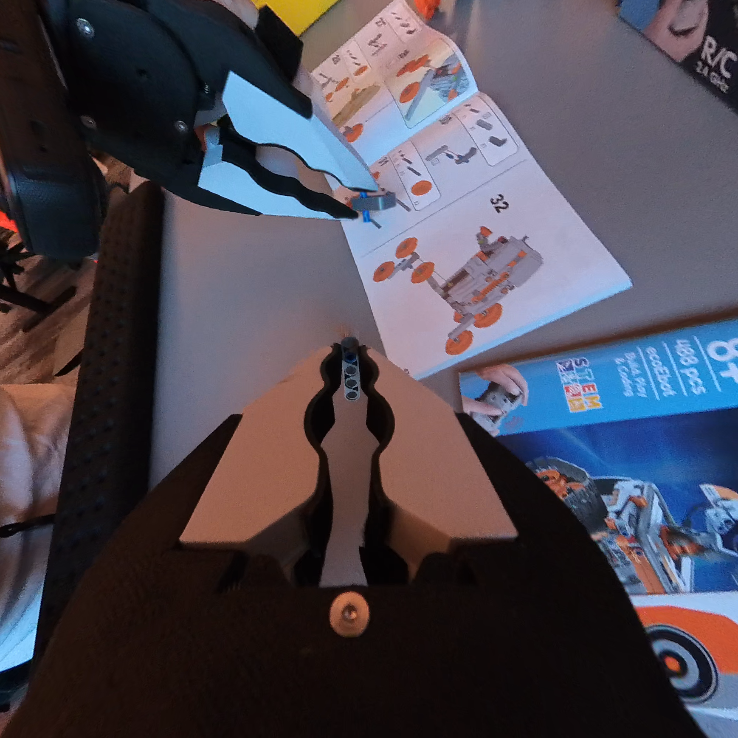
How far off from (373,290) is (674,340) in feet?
0.514

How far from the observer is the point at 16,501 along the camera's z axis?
33.2 cm

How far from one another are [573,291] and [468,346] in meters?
0.057

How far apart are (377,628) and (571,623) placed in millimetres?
30

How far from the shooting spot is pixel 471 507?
70 millimetres

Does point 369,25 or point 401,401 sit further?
point 369,25

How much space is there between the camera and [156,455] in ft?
0.902

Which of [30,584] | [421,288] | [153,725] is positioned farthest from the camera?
[30,584]

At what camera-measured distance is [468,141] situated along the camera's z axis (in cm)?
23.3

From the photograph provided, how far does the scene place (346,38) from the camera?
1.171 ft

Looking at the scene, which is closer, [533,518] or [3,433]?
[533,518]

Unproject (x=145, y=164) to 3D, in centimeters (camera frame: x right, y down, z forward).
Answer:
(-12.1, -11.0, 18.3)

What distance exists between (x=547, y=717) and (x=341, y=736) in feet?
0.081

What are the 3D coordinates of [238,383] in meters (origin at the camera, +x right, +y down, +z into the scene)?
(-0.102, 0.011, 0.262)

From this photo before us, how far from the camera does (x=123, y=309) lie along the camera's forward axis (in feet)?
1.105

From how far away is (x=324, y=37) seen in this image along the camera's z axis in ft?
1.243

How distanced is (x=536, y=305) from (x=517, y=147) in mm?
109

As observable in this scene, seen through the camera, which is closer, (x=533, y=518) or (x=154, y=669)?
(x=154, y=669)

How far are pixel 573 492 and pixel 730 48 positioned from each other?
210mm

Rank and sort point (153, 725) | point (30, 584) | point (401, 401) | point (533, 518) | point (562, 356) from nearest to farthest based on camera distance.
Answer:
point (153, 725)
point (533, 518)
point (401, 401)
point (562, 356)
point (30, 584)

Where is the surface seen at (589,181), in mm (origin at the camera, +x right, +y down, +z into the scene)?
(121, -102, 195)

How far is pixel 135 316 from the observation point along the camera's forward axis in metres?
0.327

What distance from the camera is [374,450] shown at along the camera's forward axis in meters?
0.196
